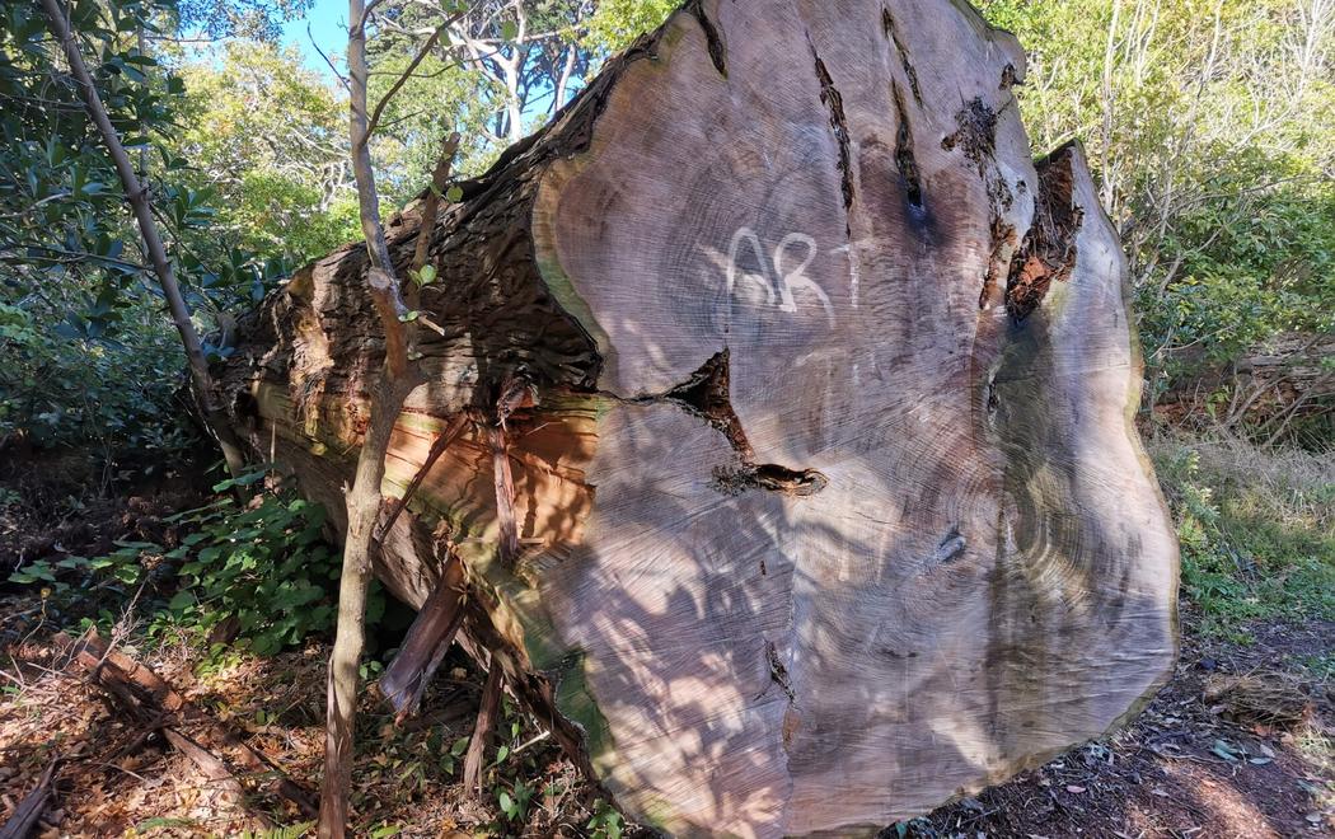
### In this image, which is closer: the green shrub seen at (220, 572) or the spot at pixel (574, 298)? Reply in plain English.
Of the green shrub seen at (220, 572) and the spot at pixel (574, 298), the camera is closer to the spot at pixel (574, 298).

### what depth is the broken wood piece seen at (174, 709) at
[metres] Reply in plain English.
The distance between the lens and the broken wood piece seen at (174, 709) is 2.04 m.

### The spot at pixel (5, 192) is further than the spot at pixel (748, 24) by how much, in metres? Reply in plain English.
Seen from the camera, the spot at pixel (5, 192) lies further off than the spot at pixel (748, 24) by about 1.04 m.

